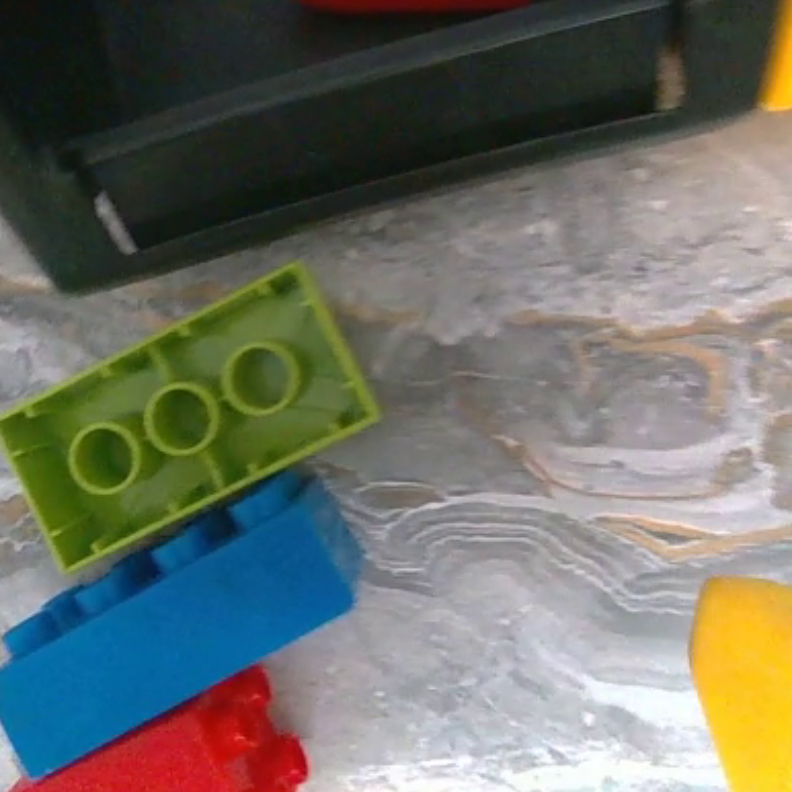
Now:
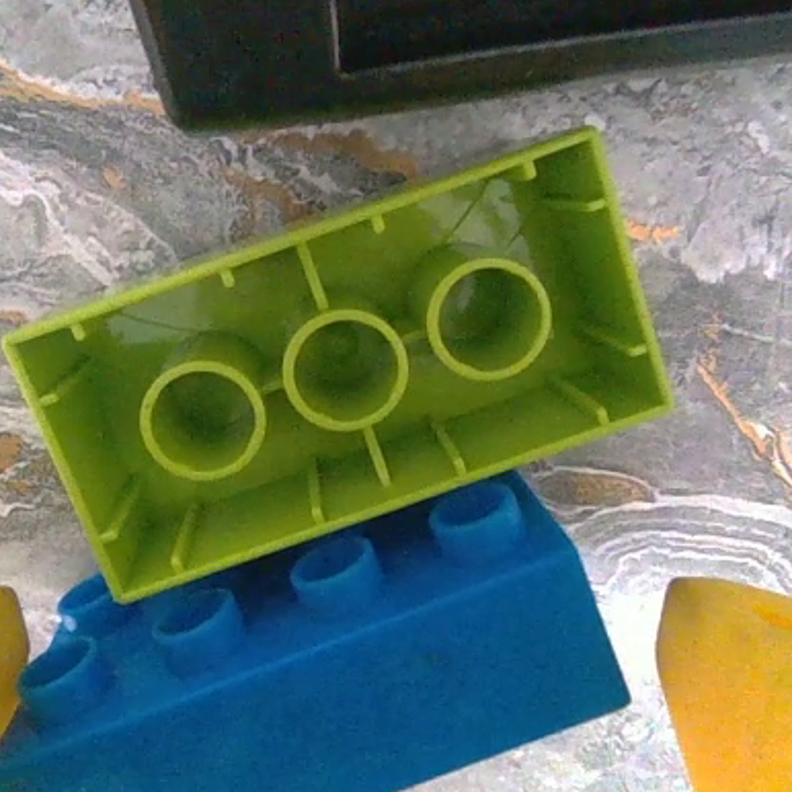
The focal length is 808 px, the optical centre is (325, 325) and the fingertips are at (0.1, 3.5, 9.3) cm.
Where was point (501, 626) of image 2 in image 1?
[262, 558]
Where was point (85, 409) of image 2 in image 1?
[47, 464]
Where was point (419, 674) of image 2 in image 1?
[219, 593]
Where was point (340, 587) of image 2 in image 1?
[176, 547]
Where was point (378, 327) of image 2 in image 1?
[197, 390]
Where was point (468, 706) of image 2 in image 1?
[250, 611]
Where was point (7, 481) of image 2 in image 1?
[19, 527]
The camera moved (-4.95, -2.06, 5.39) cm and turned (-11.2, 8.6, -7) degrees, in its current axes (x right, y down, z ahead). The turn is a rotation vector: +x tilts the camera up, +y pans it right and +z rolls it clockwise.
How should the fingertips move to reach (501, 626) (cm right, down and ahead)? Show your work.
Match in image 1: (262, 558)
Lens distortion: small
Without the rotation = (262, 558) rotated by (11.2, -8.6, 7) degrees = (124, 381)
Parallax in x = 124 - 501 = -377 px
Pixels from centre = 124 - 325 = -201 px
Depth = (focal length * move right - pixels from centre * move ahead) / parallax = (808 * (-4.95) - (-201) * 5.39) / (-377) = (-3999.6 - (-1083.39)) / (-377) = -2916.21 / (-377) = 7.7 cm
Right of the camera = (x - centre x) * depth / focal length = (501 - 325) * 7.7 / 808 = 1.7 cm
Down from the camera = (y - centre y) * depth / focal length = (626 - 325) * 7.7 / 808 = 2.9 cm
From the fingertips = (right, down, depth) - fingertips = (1.7, 2.9, 7.7) - (0.1, 3.5, 9.3) = (1.6, -0.6, -1.6) cm
Would the fingertips close on that exact spot? maybe
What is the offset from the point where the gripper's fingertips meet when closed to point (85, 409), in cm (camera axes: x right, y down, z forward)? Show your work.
Match in image 1: (47, 464)
Lens distortion: small
Without the rotation = (47, 464) rotated by (11.2, -8.6, 7) degrees = (-100, 264)
Parallax in x = -100 - 85 = -185 px
Pixels from centre = -100 - 325 = -425 px
Depth = (focal length * move right - pixels from centre * move ahead) / parallax = (808 * (-4.95) - (-425) * 5.39) / (-185) = (-3999.6 - (-2290.75)) / (-185) = -1708.85 / (-185) = 9.2 cm
Right of the camera = (x - centre x) * depth / focal length = (85 - 325) * 9.2 / 808 = -2.7 cm
Down from the camera = (y - centre y) * depth / focal length = (409 - 325) * 9.2 / 808 = 1.0 cm
From the fingertips = (right, down, depth) - fingertips = (-2.7, 1.0, 9.2) - (0.1, 3.5, 9.3) = (-2.8, -2.5, -0.1) cm
Would the fingertips close on that exact spot? no
